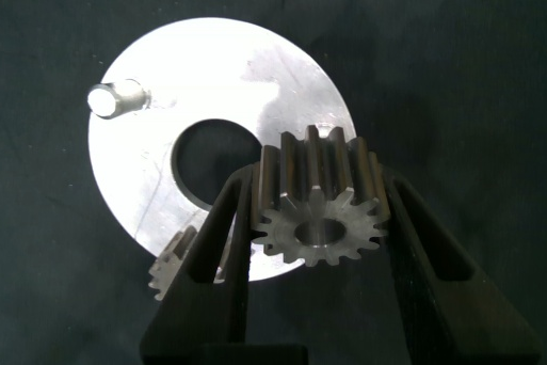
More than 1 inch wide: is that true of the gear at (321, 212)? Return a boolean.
true

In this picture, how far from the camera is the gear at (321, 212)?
97 millimeters.

